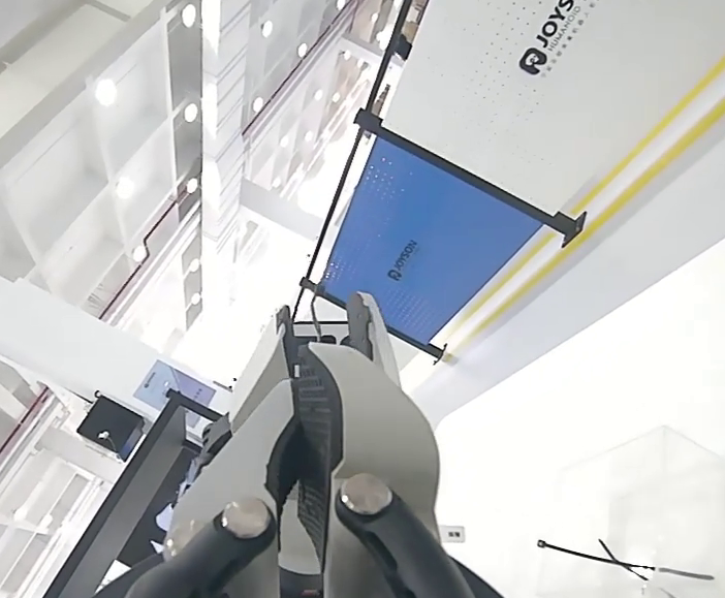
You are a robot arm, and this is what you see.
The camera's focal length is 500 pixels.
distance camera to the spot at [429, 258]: 2.62 m.
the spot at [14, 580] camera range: 4.03 m.
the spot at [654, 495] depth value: 0.33 m.
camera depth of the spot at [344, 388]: 0.10 m.
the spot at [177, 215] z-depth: 4.86 m.
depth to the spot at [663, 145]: 1.79 m.
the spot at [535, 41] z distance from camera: 1.74 m.
